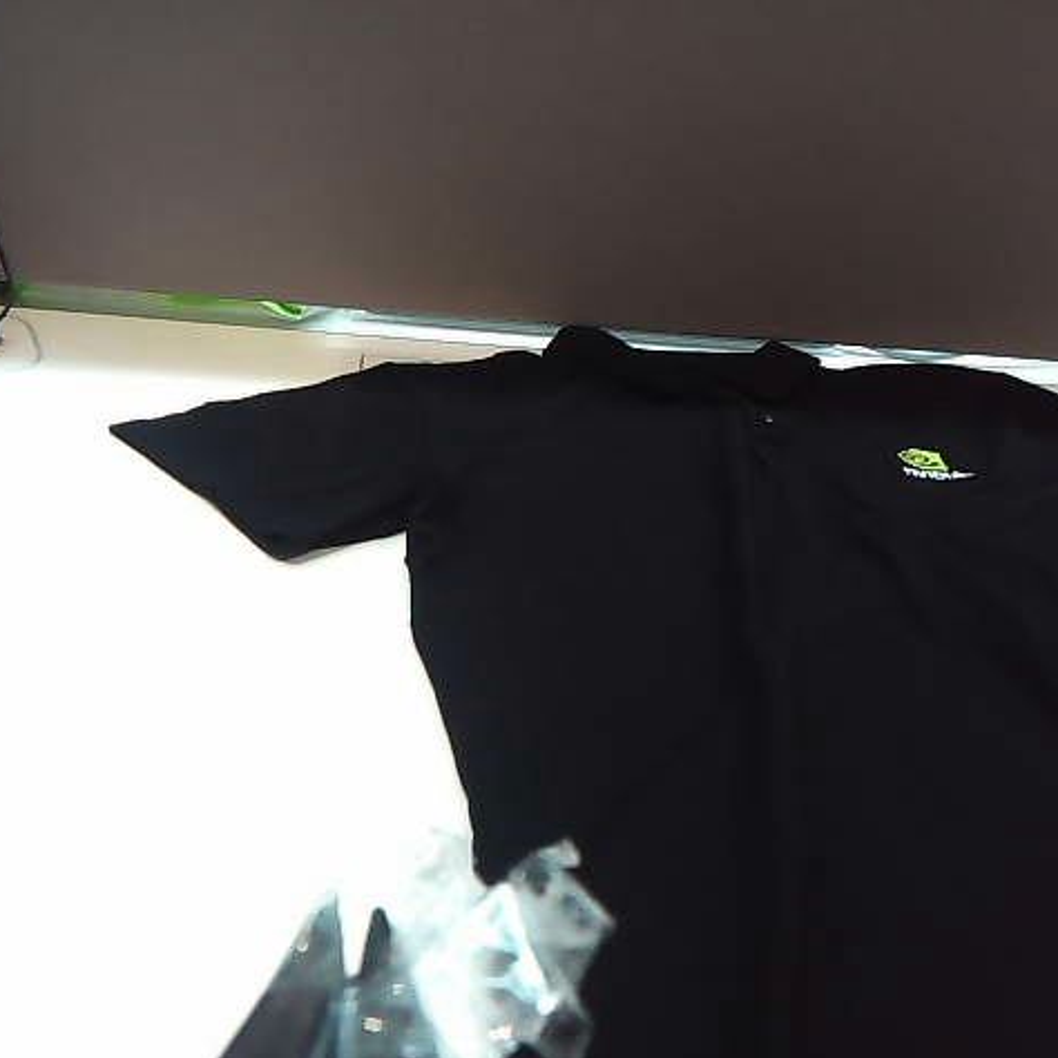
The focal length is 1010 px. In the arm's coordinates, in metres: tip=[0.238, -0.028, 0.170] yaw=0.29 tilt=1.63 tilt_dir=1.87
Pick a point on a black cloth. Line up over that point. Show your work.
Black cloth: pixel (782, 630)
Where the gripper would land: below the image
Gap right in the image ≈ 0.158 m
Gap up in the image ≈ 0.306 m
Image right, in the arm's axes = (cos(yaw), sin(yaw)) = (cos(0.29), sin(0.29)) = (0.958, 0.286)
Image up, in the arm's axes = (-sin(yaw), cos(yaw)) = (-0.286, 0.958)
Move = gap right × image right + gap up × image up = 0.158 × (0.958, 0.286) + 0.306 × (-0.286, 0.958) = (0.064, 0.338) m
New position = tip + move = (0.238, -0.028) + (0.064, 0.338) = (0.302, 0.310) m
Length of the move = √(0.064² + 0.338²) = 0.344 m
Lined up before the move (within 0.02 m)? 0.344 ≥ 0.02, so no
